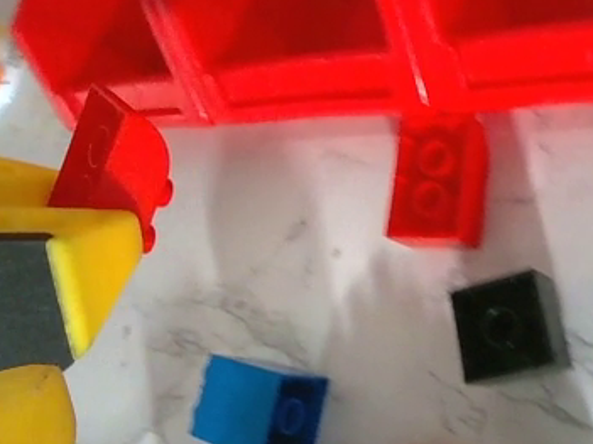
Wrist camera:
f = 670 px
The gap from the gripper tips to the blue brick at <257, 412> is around seventeen centimetres.
